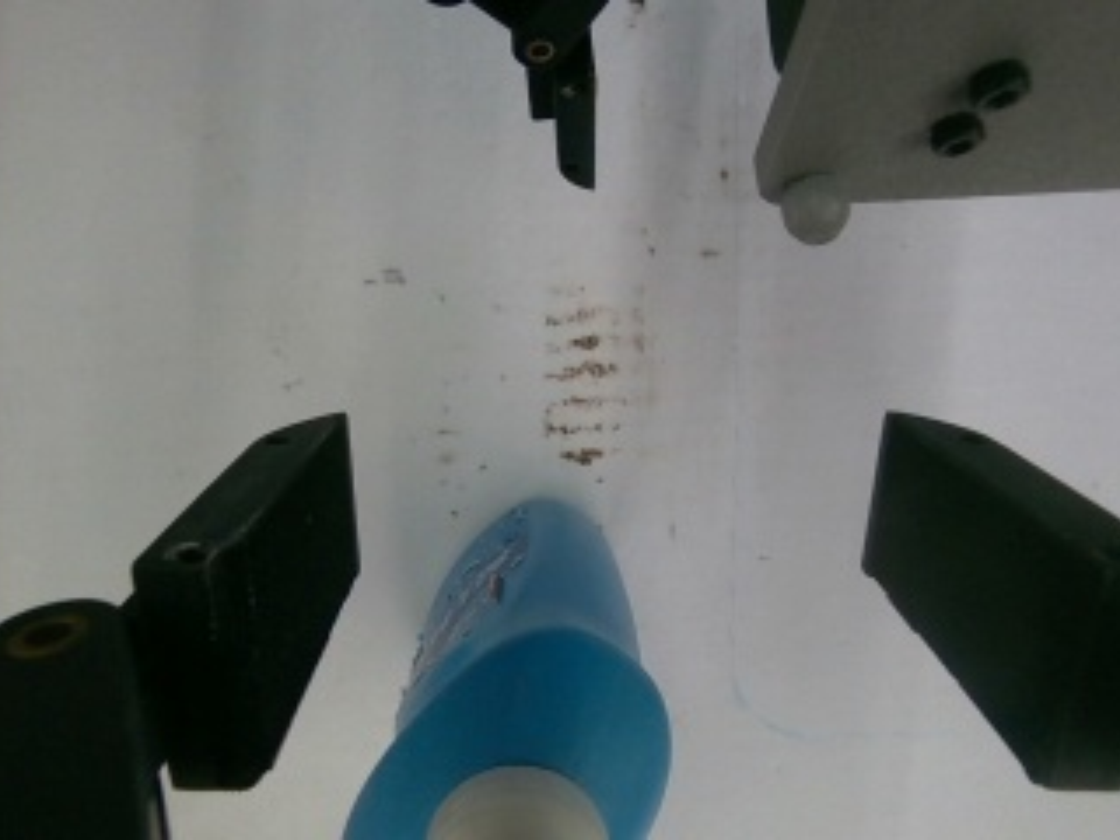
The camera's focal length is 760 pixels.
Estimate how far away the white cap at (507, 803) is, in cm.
13.1
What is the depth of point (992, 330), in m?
0.305
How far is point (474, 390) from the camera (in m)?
0.304
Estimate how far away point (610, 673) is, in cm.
15.2
